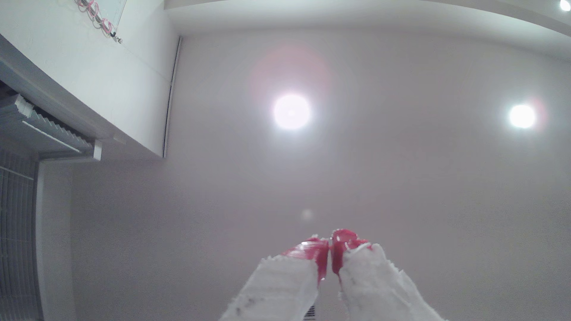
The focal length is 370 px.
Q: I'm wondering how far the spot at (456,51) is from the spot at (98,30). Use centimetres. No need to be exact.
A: Approx. 136 centimetres
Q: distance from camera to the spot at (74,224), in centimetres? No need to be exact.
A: Approx. 128 centimetres
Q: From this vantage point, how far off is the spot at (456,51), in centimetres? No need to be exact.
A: Approx. 137 centimetres
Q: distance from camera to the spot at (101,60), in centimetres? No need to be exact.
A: Approx. 82 centimetres
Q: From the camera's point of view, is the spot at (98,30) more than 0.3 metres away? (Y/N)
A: Y
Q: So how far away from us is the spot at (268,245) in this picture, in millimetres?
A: Approx. 1226 millimetres
